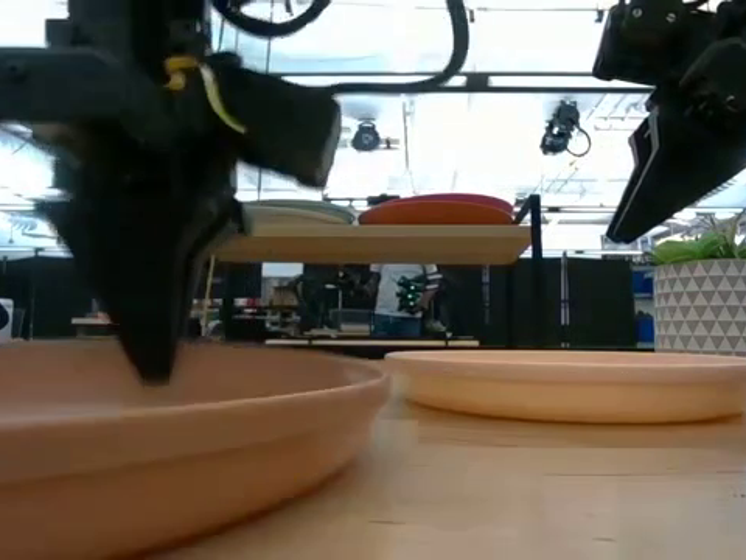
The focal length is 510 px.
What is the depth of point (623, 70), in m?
0.327
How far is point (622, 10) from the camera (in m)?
0.289
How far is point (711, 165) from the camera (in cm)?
27.8
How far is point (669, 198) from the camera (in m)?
0.292
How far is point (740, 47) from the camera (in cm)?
22.5
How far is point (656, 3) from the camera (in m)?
0.278
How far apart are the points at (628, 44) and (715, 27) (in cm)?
4.5
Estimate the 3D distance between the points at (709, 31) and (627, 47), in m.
0.043
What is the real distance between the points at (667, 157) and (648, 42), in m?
0.067
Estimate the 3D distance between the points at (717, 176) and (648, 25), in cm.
9.1
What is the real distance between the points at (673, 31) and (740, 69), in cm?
7.2
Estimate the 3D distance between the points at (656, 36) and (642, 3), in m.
0.020
